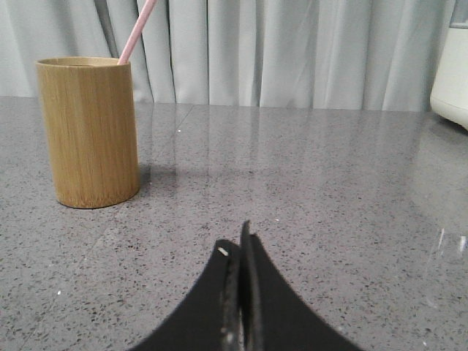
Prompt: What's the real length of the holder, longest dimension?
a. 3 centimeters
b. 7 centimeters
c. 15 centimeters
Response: c

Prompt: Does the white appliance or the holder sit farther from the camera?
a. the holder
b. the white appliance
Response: b

